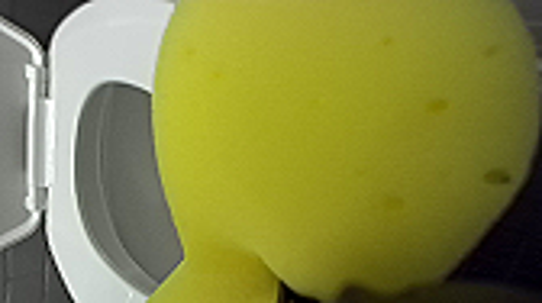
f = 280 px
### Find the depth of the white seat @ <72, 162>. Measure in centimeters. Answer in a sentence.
Relative to the camera, the white seat @ <72, 162> sits at a depth of 37.9 centimeters.

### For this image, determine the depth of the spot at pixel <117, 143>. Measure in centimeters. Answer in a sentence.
From where the picture was taken, the spot at pixel <117, 143> is about 41.8 centimeters away.

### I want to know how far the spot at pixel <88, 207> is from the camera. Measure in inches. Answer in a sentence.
Looking through the camera, the spot at pixel <88, 207> is about 15.4 inches away.

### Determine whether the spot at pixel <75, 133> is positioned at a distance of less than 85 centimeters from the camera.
Yes

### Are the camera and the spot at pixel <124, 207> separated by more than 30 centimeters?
Yes

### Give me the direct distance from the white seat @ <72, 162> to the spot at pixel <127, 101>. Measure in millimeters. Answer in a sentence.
The actual distance between the white seat @ <72, 162> and the spot at pixel <127, 101> is close to 110 millimeters.

